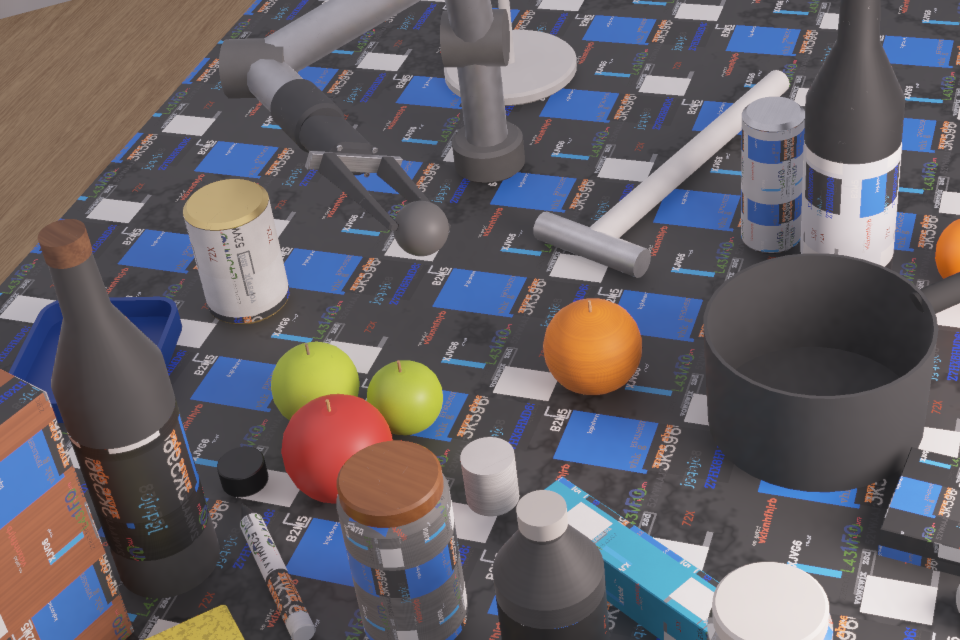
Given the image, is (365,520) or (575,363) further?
(575,363)

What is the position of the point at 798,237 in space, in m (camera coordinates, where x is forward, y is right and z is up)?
(1.383, 0.281, 0.073)

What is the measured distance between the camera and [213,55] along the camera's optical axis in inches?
69.91

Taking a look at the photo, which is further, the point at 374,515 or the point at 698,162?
the point at 698,162

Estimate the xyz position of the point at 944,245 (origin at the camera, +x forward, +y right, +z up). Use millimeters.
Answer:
(1293, 383, 61)

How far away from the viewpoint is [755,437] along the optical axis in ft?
3.764

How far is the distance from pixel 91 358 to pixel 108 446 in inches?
2.63

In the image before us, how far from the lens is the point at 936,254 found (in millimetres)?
1306

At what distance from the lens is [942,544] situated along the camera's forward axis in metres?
1.070

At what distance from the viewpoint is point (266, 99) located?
4.437 ft

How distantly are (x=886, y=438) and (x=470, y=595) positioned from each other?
0.320 meters

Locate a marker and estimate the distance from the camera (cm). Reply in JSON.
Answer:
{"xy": [276, 575], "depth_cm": 112.3}

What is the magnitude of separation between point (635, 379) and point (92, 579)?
460mm

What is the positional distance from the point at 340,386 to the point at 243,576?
0.562 feet

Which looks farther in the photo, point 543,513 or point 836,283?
point 836,283

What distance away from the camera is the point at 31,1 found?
355.1 centimetres

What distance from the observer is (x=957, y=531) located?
42.38 inches

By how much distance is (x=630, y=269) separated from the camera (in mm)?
1366
